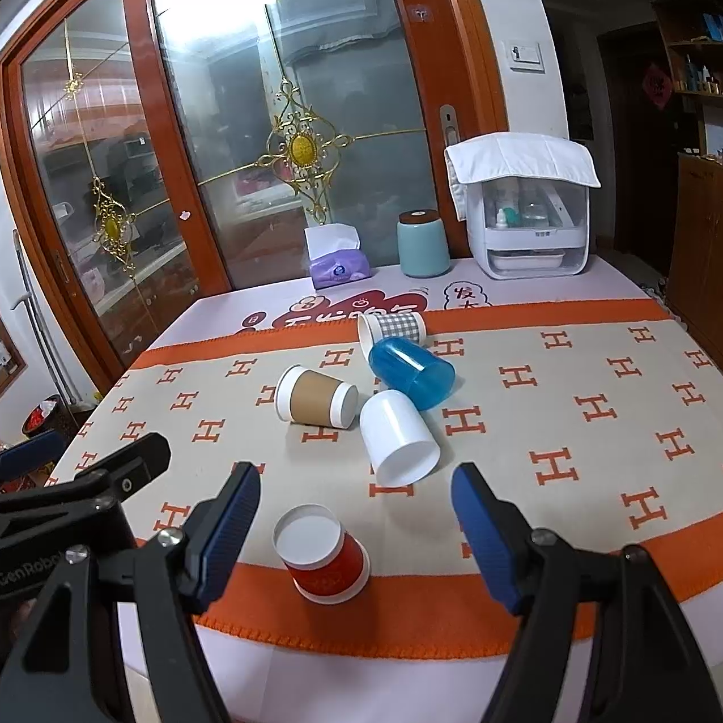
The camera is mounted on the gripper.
**Question:** If a radar at the camera scanned the scene, which of the brown-sleeved paper cup located at x=308, y=396 or the red paper cup located at x=327, y=562 would give the shorter echo delay?
**Answer:** the red paper cup

**Question:** Zoomed in at the bottom of this image and scrolling up, which of the brown-sleeved paper cup located at x=308, y=396 or the red paper cup located at x=327, y=562 comes into view first?
**Answer:** the red paper cup

